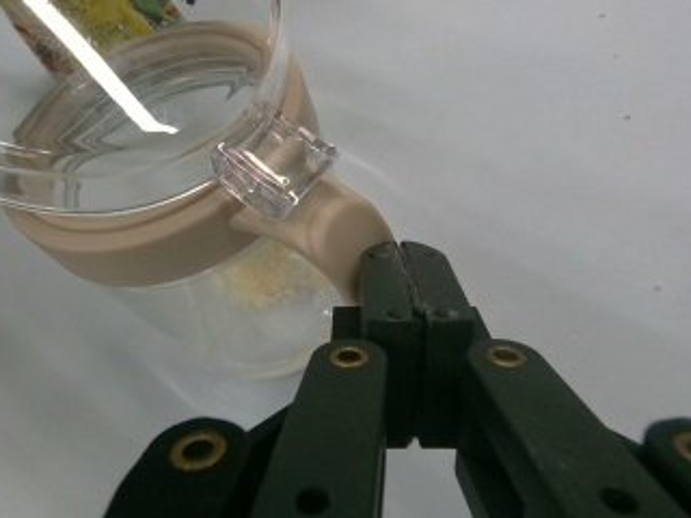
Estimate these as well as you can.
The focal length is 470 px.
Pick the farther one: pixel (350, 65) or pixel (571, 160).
pixel (350, 65)
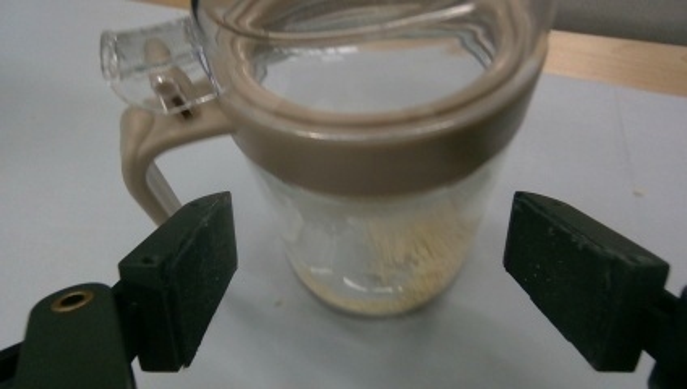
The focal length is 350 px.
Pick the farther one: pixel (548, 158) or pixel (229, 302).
pixel (548, 158)
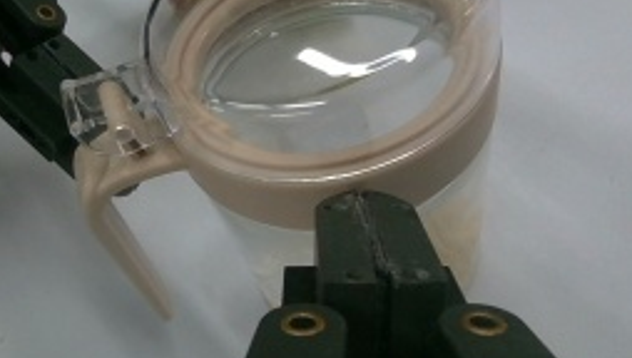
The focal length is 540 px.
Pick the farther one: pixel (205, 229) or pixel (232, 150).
pixel (205, 229)
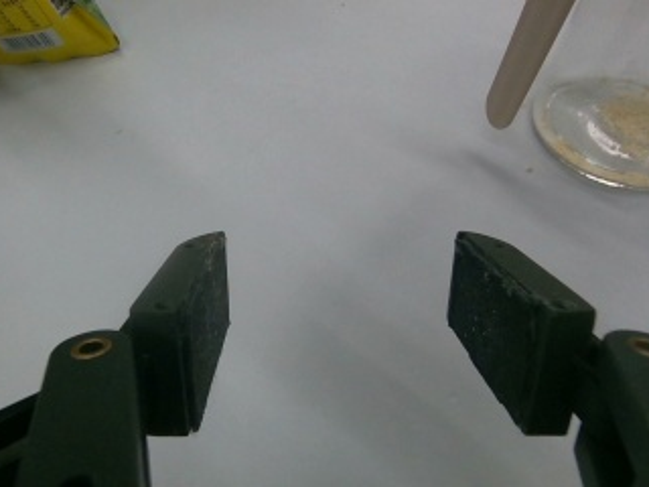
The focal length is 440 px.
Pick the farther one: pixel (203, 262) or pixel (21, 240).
pixel (21, 240)
